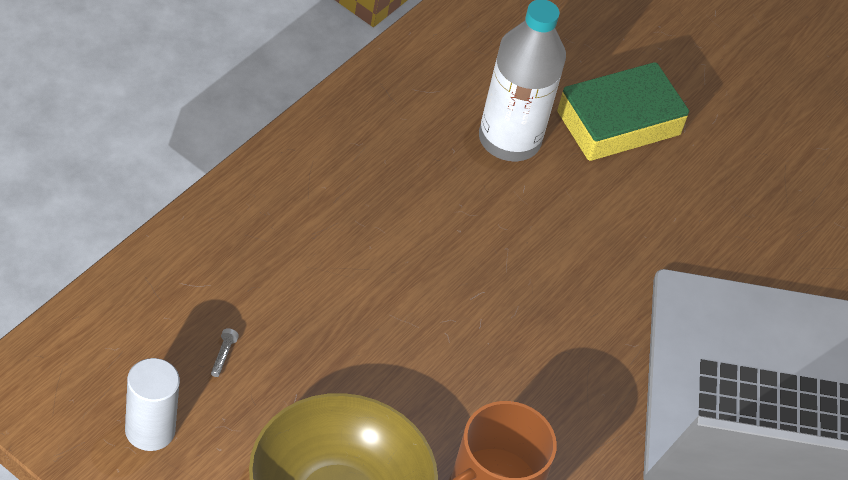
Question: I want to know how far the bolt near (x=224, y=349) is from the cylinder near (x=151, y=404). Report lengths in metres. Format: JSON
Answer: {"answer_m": 0.14}

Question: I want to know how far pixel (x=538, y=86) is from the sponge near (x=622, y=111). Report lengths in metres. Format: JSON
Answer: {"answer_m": 0.13}

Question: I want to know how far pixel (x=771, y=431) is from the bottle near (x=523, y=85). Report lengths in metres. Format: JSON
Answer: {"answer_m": 0.48}

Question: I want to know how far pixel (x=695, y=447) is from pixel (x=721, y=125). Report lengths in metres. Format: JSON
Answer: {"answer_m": 0.52}

